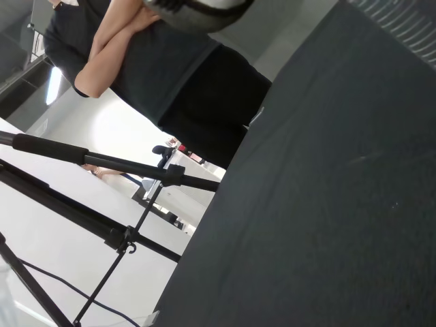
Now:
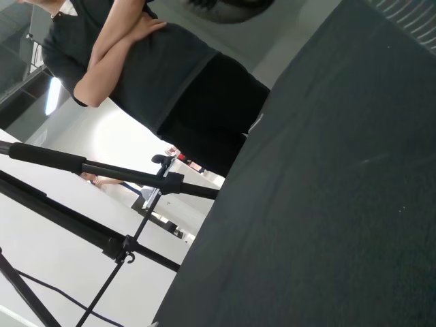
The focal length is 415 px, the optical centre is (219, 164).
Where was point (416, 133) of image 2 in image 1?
[410, 132]
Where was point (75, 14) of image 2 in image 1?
[77, 4]
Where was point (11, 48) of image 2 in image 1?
[12, 37]
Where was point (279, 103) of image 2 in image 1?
[280, 97]
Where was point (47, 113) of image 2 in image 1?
[47, 103]
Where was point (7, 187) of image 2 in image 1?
[11, 177]
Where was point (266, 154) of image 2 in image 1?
[266, 148]
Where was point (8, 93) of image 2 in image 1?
[9, 83]
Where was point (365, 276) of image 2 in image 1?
[358, 268]
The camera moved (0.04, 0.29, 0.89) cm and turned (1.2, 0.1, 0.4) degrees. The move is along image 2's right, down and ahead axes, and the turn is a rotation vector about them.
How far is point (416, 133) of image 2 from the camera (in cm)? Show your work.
Match in image 1: (410, 132)
Lens distortion: small
Without the rotation = (410, 132) rotated by (-1.2, -0.1, -0.4) degrees = (409, 139)
Shift in x = 409 − 416 = -7 px, too small to triangulate
Depth ≈ 23.0 cm
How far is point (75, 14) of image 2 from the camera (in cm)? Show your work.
Match in image 1: (77, 4)
Lens distortion: small
Without the rotation = (77, 4) rotated by (-1.2, -0.1, -0.4) degrees = (76, 15)
Shift in x = 76 − 75 = 1 px, too small to triangulate
Depth ≈ 142.2 cm
